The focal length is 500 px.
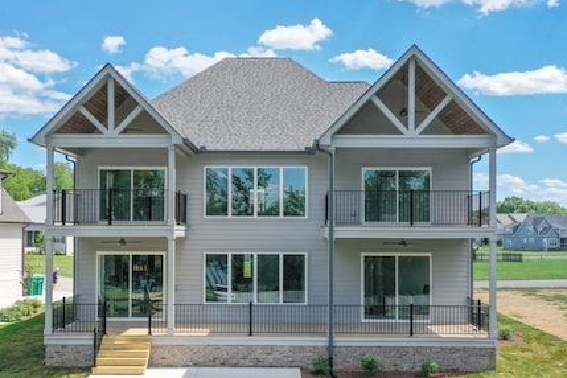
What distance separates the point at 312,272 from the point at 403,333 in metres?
3.59

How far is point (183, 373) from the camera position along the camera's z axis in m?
13.7

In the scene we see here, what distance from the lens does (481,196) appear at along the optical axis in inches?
626

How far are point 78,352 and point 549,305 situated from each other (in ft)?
76.2

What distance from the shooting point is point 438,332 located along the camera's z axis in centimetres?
1551

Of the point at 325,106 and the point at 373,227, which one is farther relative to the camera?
the point at 325,106

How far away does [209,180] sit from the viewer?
56.7ft

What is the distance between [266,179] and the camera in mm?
17280

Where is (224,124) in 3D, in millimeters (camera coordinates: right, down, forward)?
(-2134, -2283, 18242)

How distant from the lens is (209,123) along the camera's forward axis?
18315mm

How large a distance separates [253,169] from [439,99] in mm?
6377

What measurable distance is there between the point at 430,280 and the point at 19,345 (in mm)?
14089

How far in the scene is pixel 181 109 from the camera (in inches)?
757

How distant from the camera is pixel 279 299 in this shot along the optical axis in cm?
1694

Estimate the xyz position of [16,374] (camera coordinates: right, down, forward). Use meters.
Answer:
(-7.49, 5.20, 13.69)

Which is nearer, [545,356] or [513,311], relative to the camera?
[545,356]

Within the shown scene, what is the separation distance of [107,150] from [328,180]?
7.62 meters

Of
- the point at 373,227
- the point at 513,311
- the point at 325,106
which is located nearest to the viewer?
the point at 373,227

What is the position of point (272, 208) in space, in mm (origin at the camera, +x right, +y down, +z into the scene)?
(-363, 663, 17244)

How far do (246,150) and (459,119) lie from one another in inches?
272

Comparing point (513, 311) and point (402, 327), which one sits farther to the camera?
point (513, 311)

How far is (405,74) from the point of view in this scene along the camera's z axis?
632 inches

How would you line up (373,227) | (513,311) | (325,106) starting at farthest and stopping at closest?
(513,311) > (325,106) > (373,227)
